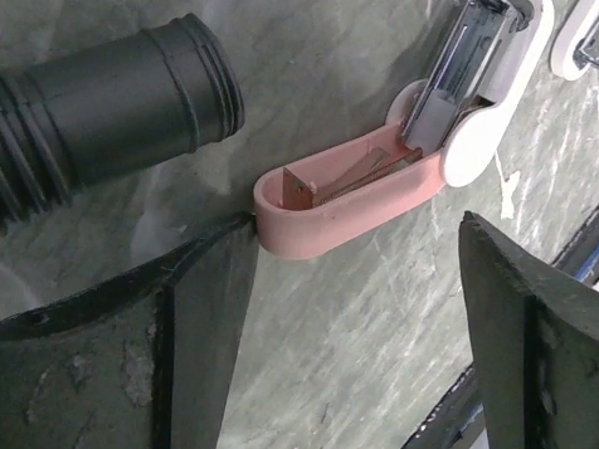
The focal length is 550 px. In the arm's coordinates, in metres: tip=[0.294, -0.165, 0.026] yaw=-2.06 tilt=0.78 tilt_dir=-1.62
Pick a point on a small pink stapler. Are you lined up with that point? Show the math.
Small pink stapler: at (326, 198)
Going straight down, the gripper lands at: (352, 221)
Gap right in the picture ≈ -0.002 m
Gap up in the picture ≈ 0.004 m
Picture right, in the arm's axes = (cos(yaw), sin(yaw)) = (cos(-2.06), sin(-2.06)) = (-0.470, -0.883)
Picture up, in the arm's axes = (-sin(yaw), cos(yaw)) = (0.883, -0.470)
Move = gap right × picture right + gap up × picture up = -0.002 × (-0.470, -0.883) + 0.004 × (0.883, -0.470) = (0.004, 0.000) m
Target = tip + move = (0.294, -0.165) + (0.004, 0.000) = (0.298, -0.165) m
Distance to move = √(0.004² + 0.000²) = 0.004 m
Lined up (within 0.02 m)? 0.004 < 0.02, so yes
